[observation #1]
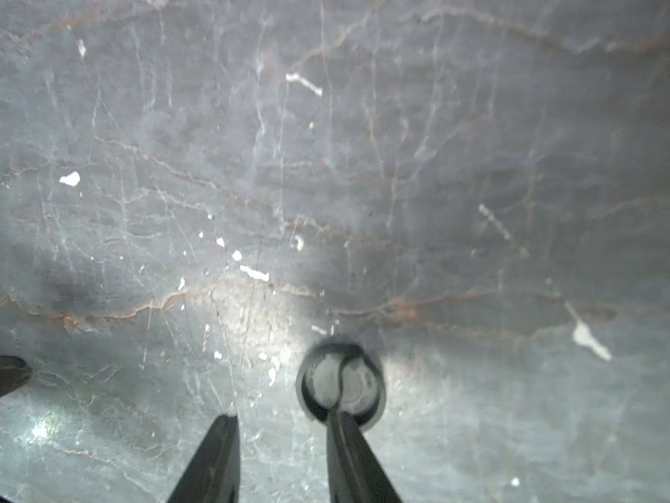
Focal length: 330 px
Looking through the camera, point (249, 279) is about 14 centimetres away.
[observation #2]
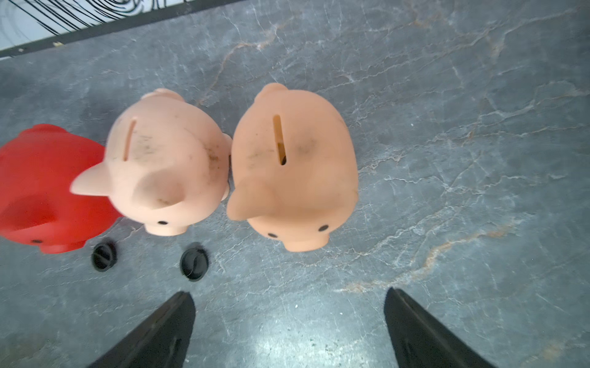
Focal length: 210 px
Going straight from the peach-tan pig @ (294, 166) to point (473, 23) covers 24 centimetres.
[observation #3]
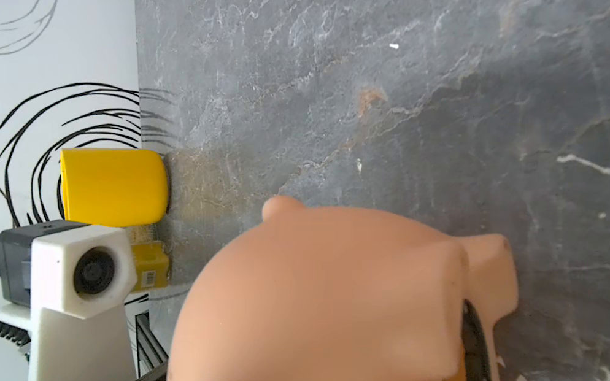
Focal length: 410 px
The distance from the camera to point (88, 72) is 62 centimetres.
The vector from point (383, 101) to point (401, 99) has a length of 1 centimetre.
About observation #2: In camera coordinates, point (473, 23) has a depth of 21 centimetres.
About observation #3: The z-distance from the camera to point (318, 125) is 23 centimetres.
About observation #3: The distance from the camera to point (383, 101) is 18 centimetres.
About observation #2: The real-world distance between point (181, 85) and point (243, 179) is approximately 21 centimetres.
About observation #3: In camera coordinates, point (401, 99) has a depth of 18 centimetres.
